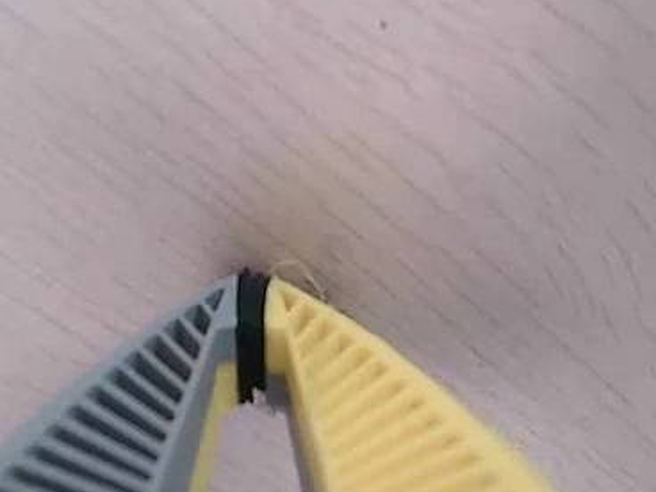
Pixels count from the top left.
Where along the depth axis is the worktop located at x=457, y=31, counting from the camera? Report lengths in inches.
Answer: It's roughly 3.9 inches from the lens.
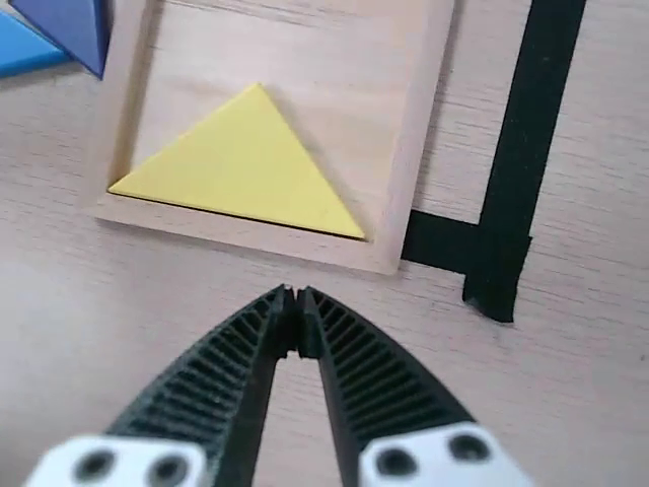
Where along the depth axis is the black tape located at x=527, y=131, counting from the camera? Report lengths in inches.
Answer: It's roughly 6.6 inches from the lens.
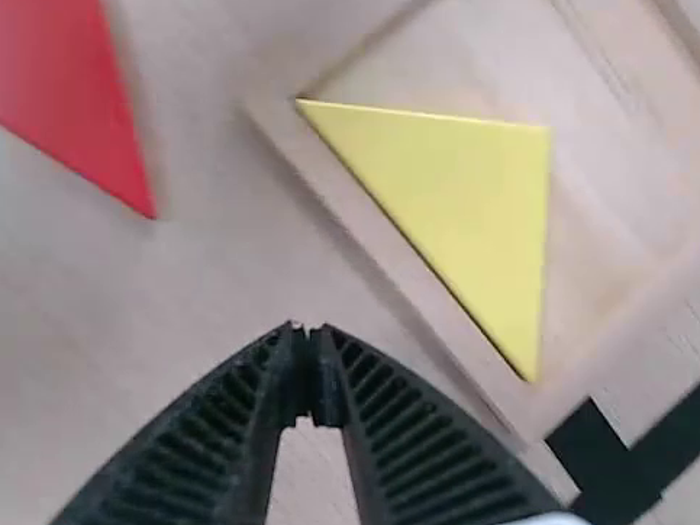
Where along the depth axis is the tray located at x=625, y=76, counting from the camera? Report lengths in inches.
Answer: It's roughly 7.3 inches from the lens.
